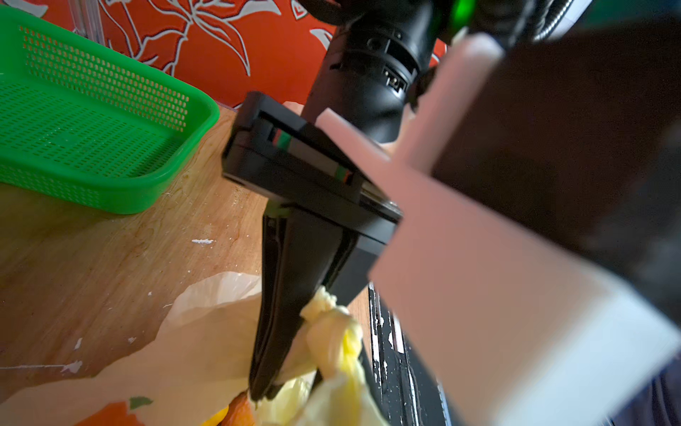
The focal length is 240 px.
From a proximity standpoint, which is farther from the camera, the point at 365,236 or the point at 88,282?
the point at 88,282

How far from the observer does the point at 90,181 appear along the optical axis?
0.27 meters

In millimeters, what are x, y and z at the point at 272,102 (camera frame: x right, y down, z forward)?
(-27, -37, 90)

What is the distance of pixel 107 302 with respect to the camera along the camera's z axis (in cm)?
27.7

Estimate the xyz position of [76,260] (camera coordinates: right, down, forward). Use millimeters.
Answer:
(-326, 62, 289)

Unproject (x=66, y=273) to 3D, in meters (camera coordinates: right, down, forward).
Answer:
(-0.324, 0.074, 0.278)

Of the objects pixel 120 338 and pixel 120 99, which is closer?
pixel 120 338

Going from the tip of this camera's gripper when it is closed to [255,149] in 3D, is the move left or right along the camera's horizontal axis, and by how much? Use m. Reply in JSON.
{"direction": "left", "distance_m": 0.031}

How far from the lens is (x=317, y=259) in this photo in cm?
10.0

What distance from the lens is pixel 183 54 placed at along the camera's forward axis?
2.017 feet

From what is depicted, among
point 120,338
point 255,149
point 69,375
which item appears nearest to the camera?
point 255,149

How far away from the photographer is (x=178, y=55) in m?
0.62

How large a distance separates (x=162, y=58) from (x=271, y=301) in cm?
77.9

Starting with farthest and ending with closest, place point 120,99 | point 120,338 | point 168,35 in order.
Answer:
point 168,35 → point 120,99 → point 120,338

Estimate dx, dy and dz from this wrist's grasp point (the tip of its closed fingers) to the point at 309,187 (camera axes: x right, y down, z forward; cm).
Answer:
(-1.4, -5.7, -0.3)

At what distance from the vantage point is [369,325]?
0.40 metres

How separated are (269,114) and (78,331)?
341 mm

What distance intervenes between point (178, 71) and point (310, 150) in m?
0.76

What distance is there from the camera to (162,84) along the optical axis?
431mm

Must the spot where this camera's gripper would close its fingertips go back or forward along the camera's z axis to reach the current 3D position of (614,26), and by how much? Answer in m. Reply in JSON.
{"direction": "back", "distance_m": 0.059}

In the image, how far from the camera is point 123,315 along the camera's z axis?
276 millimetres

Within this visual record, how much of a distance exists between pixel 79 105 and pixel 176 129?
14.8 cm

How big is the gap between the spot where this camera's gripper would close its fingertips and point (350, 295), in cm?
2.2

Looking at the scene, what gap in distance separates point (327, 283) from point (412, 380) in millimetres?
366

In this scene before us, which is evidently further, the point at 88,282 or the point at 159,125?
the point at 159,125

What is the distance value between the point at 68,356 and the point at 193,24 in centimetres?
64.9

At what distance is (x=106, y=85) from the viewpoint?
42.7cm
